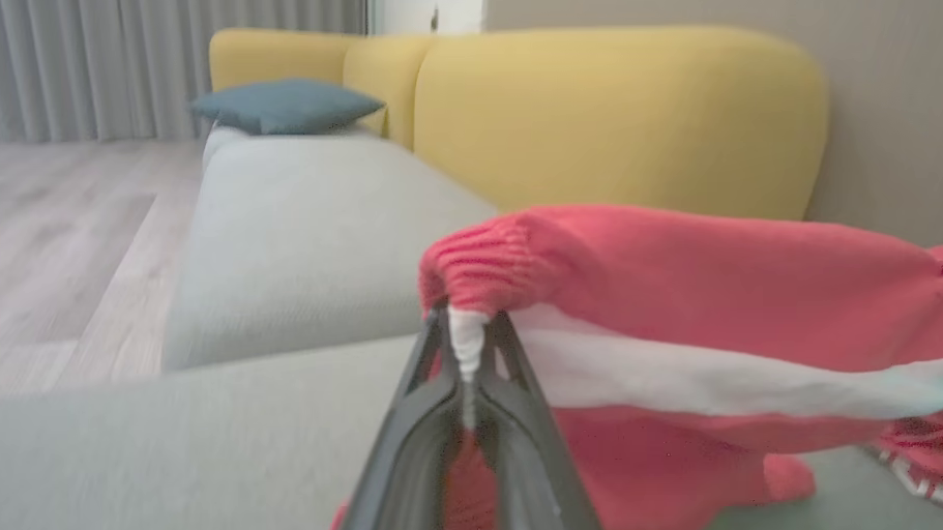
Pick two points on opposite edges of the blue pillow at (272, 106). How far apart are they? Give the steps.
Real size ≈ 63.3 cm
Endpoints: (190, 106), (382, 106)
Apparent size = 382 - 190 = 192 px
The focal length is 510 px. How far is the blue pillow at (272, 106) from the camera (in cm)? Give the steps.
Depth = focal length × real size / apparent size = 510 × 63.3 / 192 = 168.1 cm
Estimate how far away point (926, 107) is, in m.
0.632
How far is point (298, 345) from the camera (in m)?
0.571
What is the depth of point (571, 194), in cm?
82.4
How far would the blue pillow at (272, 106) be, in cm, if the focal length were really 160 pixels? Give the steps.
Depth = focal length × real size / apparent size = 160 × 63.3 / 192 = 52.8 cm
